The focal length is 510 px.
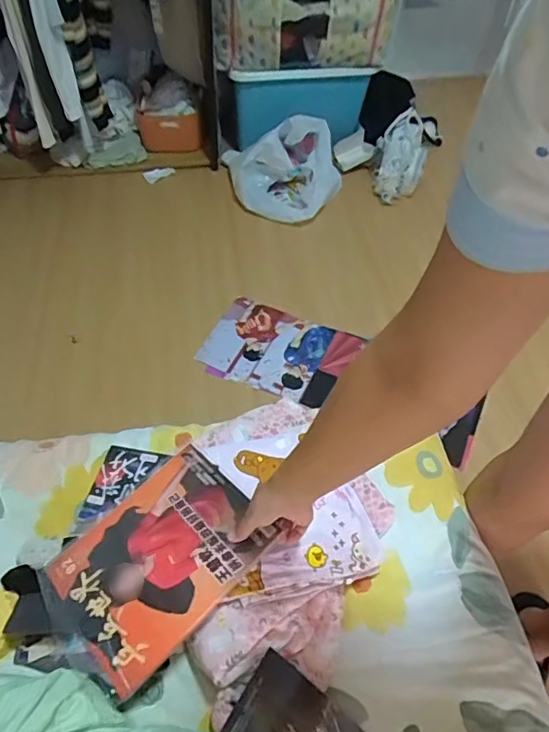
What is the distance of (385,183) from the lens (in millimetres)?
1757

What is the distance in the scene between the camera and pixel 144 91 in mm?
1782

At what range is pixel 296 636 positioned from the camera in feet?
2.24

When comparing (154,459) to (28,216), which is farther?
(28,216)

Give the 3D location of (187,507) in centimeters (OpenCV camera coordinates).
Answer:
(-12.7, 20.6, 72.4)

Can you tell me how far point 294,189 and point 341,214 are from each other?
0.644 ft

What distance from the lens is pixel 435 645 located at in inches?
27.81

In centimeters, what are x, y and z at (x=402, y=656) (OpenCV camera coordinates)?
(17.1, 39.2, 69.6)

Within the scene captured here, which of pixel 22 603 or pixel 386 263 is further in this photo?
pixel 386 263

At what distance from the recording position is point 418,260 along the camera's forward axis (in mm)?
1902

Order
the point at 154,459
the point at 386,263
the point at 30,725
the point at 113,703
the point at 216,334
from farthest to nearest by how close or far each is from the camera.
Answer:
the point at 386,263, the point at 216,334, the point at 154,459, the point at 113,703, the point at 30,725

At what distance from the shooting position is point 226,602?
2.173 ft

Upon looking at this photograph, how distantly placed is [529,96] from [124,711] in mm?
729

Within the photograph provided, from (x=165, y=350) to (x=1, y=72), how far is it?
1.11 meters

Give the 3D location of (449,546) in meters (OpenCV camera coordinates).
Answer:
(0.260, 0.271, 0.781)

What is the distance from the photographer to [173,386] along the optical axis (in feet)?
5.97

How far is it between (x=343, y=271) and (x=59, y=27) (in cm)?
114.7

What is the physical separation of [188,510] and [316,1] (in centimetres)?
148.1

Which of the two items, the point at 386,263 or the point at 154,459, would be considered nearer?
the point at 154,459

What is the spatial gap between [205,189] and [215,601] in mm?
1533

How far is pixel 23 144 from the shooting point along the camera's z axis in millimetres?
1893

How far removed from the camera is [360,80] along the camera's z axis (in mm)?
1704

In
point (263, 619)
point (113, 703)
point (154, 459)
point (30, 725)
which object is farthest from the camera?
point (154, 459)
